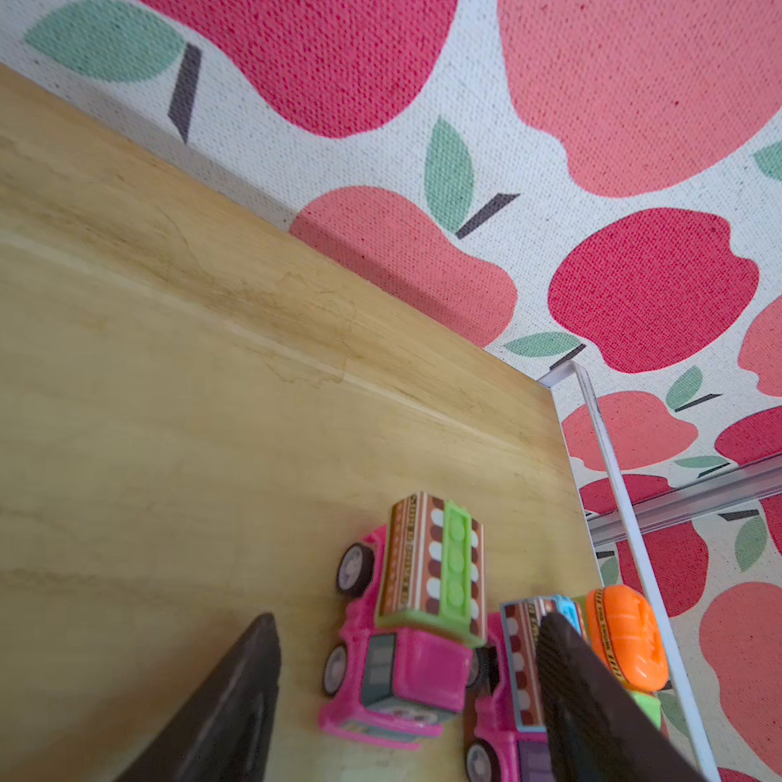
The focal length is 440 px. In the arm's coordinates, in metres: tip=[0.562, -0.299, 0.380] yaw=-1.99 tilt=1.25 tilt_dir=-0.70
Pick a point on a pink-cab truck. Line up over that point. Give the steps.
Pink-cab truck: pixel (397, 677)
Spot straight below the gripper: (399, 637)
Gap right in the image ≈ 0.000 m
Gap up in the image ≈ -0.007 m
Image right, in the arm's axes = (cos(yaw), sin(yaw)) = (cos(-1.99), sin(-1.99)) = (-0.407, -0.913)
Image up, in the arm's axes = (-sin(yaw), cos(yaw)) = (0.913, -0.407)
Move = gap right · image right + gap up · image up = 0.000 · (-0.407, -0.913) + (-0.007) · (0.913, -0.407) = (-0.006, 0.003) m
New position = tip + move = (0.562, -0.299) + (-0.006, 0.003) = (0.556, -0.296) m
Length of the move = √((-0.006)² + 0.003²) = 0.007 m
Lined up to begin with (within 0.02 m)? 0.007 < 0.02, so yes
